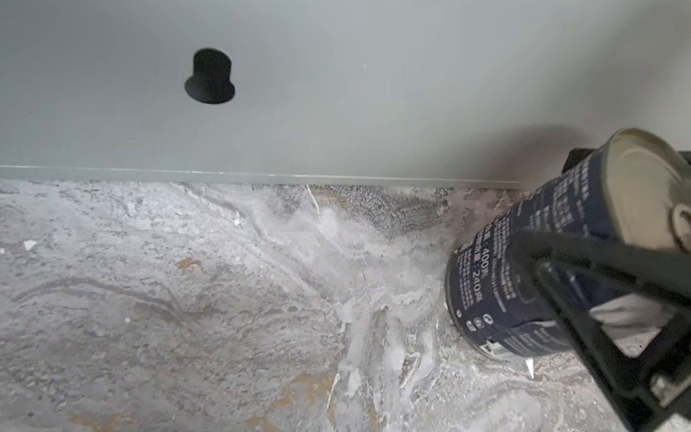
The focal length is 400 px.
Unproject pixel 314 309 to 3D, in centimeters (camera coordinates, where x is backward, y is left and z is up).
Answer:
(-19.1, 1.3, -4.2)

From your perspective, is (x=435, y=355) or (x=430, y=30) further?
(x=435, y=355)

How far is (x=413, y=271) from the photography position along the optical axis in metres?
0.22

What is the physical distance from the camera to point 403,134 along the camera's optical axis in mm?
187

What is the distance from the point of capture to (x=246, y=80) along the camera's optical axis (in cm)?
14.4

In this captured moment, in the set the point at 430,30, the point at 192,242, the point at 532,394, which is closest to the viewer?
the point at 430,30

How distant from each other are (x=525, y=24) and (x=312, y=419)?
0.17m

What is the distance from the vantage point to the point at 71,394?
0.504ft

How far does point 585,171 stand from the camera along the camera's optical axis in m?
0.14

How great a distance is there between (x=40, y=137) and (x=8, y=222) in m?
0.04

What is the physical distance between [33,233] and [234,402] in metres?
0.09

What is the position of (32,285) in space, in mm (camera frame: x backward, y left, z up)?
(-164, 110, -25)

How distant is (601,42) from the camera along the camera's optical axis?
14.8 centimetres

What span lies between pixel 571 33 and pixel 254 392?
17.9 cm

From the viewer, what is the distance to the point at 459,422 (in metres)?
0.19

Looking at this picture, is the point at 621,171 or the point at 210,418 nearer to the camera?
the point at 621,171

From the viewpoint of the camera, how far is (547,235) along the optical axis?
141 millimetres

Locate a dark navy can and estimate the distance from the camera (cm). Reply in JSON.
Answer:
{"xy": [496, 275], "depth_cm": 18.1}
